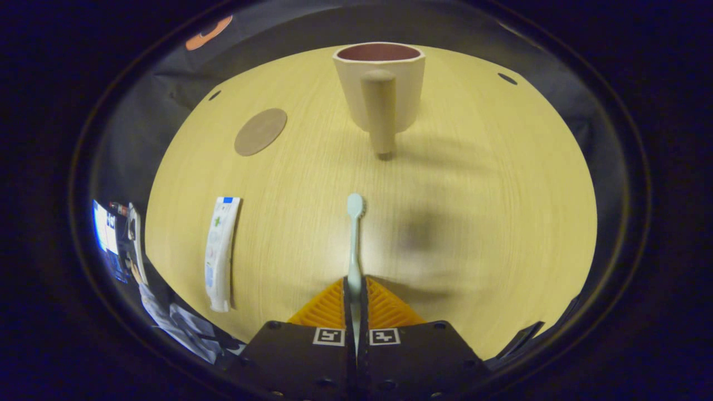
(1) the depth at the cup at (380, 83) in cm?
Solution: 7.6
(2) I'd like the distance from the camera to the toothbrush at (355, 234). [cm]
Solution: 14.6
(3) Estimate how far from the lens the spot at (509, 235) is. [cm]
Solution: 12.9
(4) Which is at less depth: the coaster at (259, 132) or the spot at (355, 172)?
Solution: spot at (355, 172)
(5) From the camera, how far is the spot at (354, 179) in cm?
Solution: 16.5
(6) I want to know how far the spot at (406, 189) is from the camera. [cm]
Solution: 15.6
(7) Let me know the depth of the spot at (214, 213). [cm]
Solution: 16.8
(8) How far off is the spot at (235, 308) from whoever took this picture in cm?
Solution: 14.6
